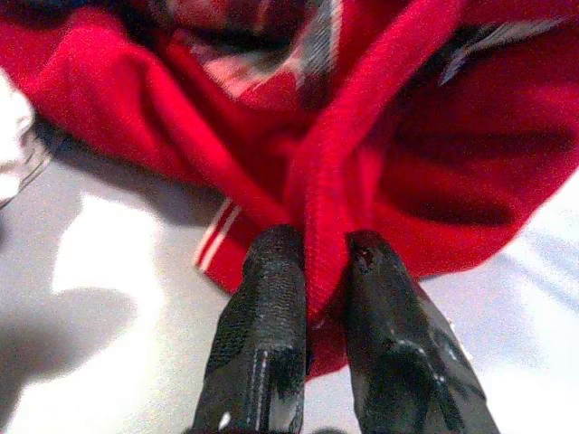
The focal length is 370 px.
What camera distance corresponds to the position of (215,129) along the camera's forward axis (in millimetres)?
119

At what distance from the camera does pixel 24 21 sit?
0.122 m

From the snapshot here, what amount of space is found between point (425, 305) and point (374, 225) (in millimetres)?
57

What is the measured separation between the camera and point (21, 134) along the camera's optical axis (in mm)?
118

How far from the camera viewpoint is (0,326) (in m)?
0.109

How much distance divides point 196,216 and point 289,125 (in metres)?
0.057

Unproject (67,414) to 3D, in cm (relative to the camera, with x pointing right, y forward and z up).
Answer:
(-6.1, 9.9, -5.3)

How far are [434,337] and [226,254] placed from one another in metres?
0.083

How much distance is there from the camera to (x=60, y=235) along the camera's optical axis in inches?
4.99

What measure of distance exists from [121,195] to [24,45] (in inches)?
2.25

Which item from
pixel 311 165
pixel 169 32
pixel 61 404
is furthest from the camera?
pixel 169 32

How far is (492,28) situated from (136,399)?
0.459 ft

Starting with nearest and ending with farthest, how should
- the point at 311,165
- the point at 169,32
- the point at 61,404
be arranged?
the point at 311,165, the point at 61,404, the point at 169,32

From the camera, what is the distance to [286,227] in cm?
8.0

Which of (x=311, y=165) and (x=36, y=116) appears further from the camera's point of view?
(x=36, y=116)

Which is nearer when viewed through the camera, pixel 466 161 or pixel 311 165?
pixel 311 165

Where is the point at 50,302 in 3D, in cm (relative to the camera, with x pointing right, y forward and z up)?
(-7.6, 11.5, -2.7)

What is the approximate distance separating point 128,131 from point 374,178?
0.082m

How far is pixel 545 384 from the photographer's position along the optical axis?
128 millimetres

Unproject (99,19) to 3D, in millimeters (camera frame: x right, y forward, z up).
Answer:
(-62, 118, 64)

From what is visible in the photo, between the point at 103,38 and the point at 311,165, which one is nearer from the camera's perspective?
the point at 311,165

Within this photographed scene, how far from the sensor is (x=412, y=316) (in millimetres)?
62

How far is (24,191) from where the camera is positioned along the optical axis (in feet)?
0.446
